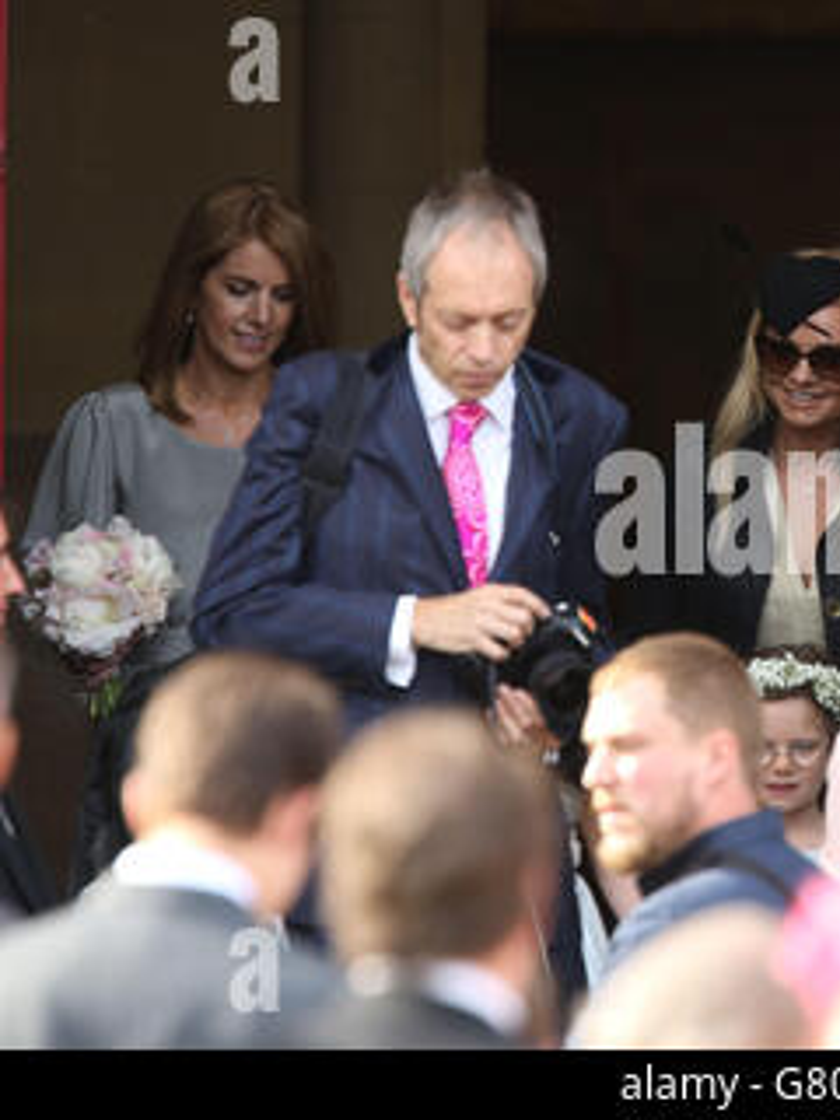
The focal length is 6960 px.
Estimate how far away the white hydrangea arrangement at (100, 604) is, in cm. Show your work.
Edge pixels: (108, 521), (107, 716)
Real size ≈ 36.7 cm
Size in the image = √((108 − 107)² + (716 − 521)²) = 195 px
Distance from the camera = focal length × real size / size in the image = 6960 × 36.7 / 195 = 1309.9 cm
